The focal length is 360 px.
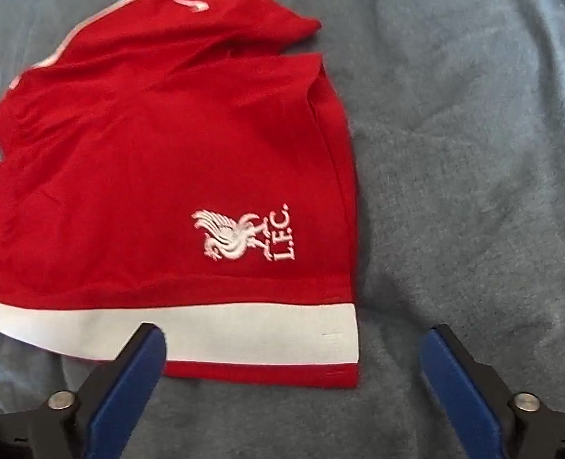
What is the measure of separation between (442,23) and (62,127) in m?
0.325

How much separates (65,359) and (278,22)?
0.289 meters

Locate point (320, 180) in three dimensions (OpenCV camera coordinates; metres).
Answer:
(0.021, -0.026, 0.191)

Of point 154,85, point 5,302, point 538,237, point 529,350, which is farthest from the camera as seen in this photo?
point 154,85

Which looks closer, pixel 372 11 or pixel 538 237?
pixel 538 237

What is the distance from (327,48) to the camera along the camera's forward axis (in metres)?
0.243

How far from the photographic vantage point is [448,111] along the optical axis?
0.202 meters

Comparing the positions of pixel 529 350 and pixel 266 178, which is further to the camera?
pixel 266 178

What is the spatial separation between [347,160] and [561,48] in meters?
0.228

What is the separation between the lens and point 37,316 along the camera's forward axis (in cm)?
17.9

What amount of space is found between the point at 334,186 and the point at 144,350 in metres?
0.130

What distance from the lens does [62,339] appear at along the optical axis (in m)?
0.178

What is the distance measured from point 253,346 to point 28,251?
0.568 ft

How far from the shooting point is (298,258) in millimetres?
183

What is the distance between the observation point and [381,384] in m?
0.155

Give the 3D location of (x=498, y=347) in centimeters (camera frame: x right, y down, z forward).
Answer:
(10.4, 5.8, 14.4)

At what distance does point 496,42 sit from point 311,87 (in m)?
0.164

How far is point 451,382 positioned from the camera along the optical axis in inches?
3.30

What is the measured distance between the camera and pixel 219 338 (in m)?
0.172

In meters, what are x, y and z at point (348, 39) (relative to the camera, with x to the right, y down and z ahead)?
(0.050, -0.146, 0.245)

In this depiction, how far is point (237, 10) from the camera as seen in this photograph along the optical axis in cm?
26.8

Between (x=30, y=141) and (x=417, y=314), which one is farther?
(x=30, y=141)

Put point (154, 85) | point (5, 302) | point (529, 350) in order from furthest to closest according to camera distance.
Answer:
point (154, 85)
point (5, 302)
point (529, 350)
